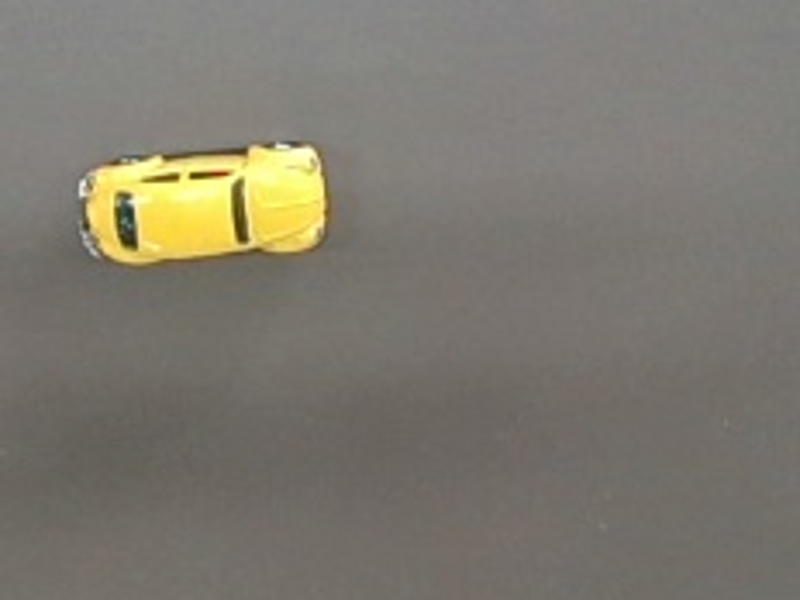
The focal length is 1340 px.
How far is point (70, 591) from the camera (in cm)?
65.5
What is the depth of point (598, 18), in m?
0.594
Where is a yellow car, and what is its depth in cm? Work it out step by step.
Position in the image: (198, 205)
Endpoints: (82, 215), (326, 194)
Size in pixels = sqrt((326 - 82)^2 + (215 - 194)^2) = 245 px
Real size ≈ 10.8 cm
Distance = focal length * real size / size in pixels = 1340 * 10.8 / 245 = 59.1 cm
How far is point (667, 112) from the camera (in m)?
0.603
